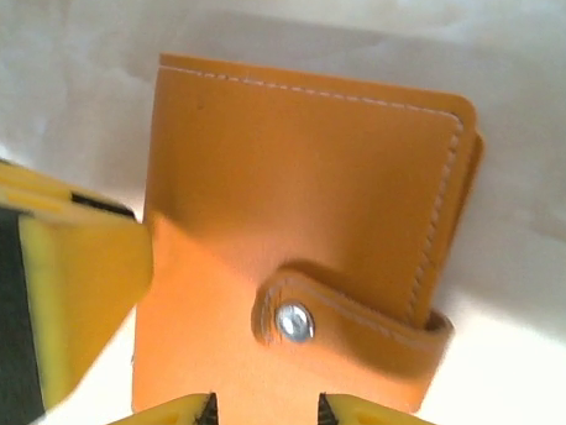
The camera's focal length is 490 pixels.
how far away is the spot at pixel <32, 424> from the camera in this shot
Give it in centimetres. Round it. 8 centimetres.
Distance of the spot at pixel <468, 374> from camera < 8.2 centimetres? No.
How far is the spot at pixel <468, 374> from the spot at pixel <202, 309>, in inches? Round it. 3 inches.
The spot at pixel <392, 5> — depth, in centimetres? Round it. 11 centimetres.
